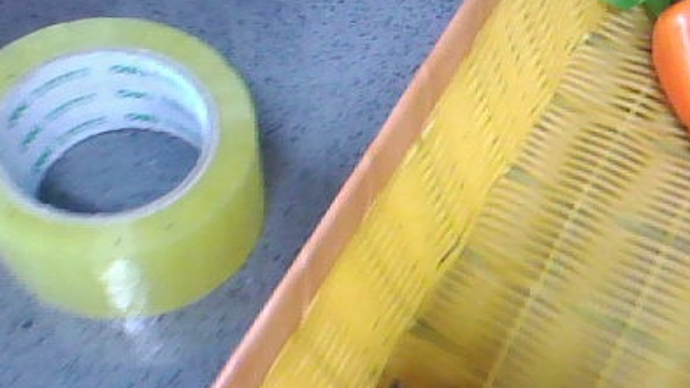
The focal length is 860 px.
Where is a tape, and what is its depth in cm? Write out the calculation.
Pixel: (81, 79)
Edges: (83, 20), (117, 316)
Span in the image = sqrt((117 - 83)^2 + (316 - 20)^2) = 298 px
Real span: about 11.6 cm
Distance = focal length * real span / span in the image = 860 * 11.6 / 298 = 33.5 cm
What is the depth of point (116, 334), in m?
0.333
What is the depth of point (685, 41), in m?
0.358
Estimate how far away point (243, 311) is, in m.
0.342
